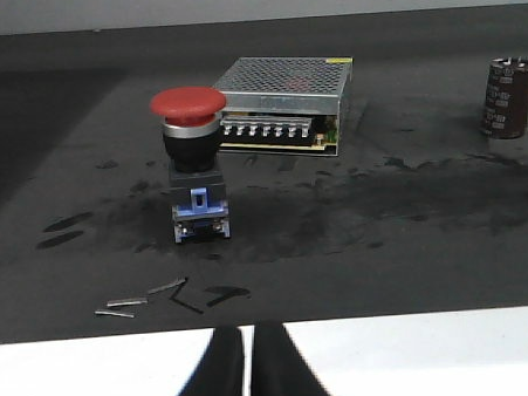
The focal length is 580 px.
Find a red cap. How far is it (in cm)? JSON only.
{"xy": [184, 106], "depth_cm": 28.3}
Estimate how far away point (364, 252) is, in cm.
29.9
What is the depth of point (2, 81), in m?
0.643
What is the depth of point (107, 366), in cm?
20.8
